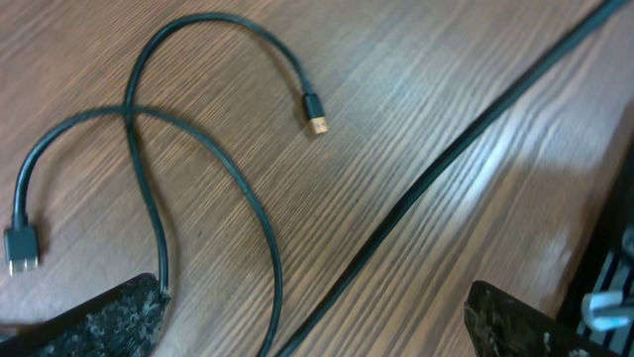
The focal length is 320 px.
From the hand's current position, the black connector near (21, 244) is to the left.
Ignoring sideways offset, the black connector near (21, 244) is ahead of the fingertips along the approach axis by 8.2 centimeters.
